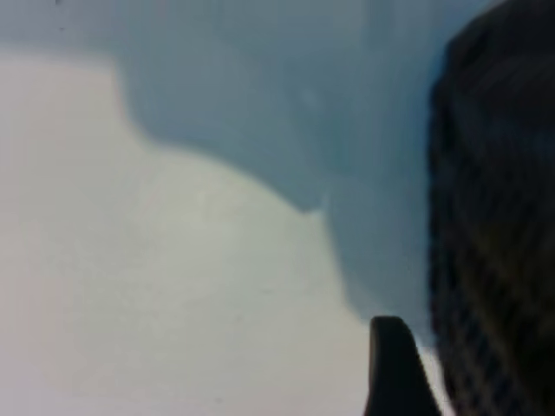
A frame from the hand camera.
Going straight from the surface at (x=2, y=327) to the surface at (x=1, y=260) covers 2 centimetres.
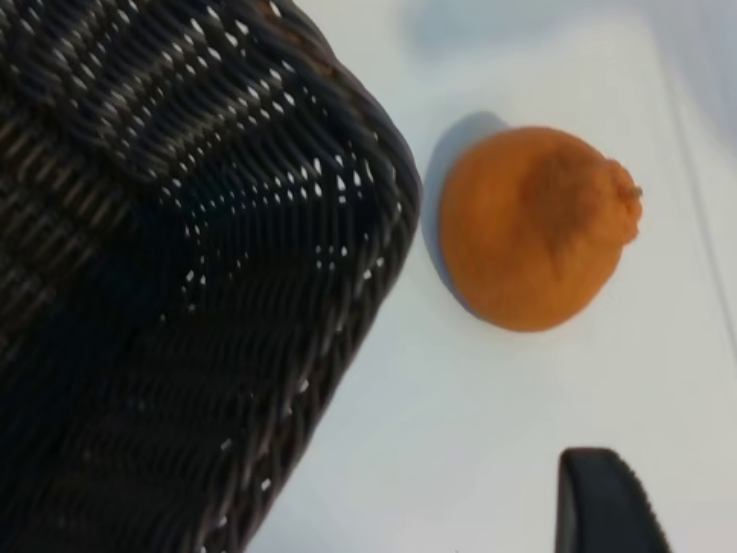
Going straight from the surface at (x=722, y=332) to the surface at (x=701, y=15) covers 14 centimetres.
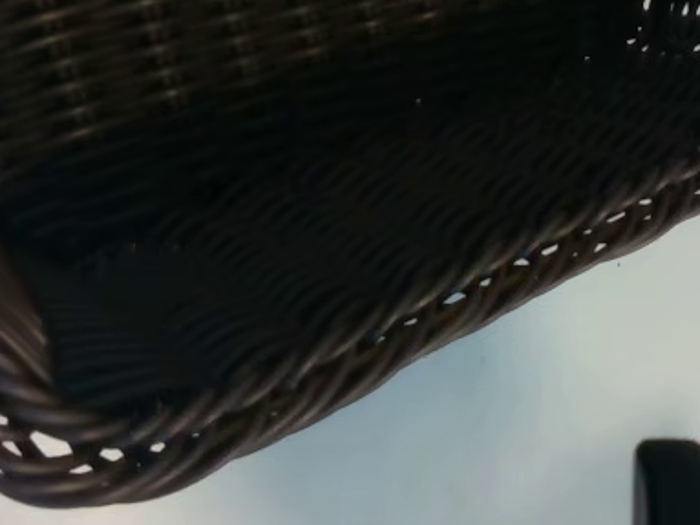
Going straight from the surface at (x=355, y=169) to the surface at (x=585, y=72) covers 7 centimetres.
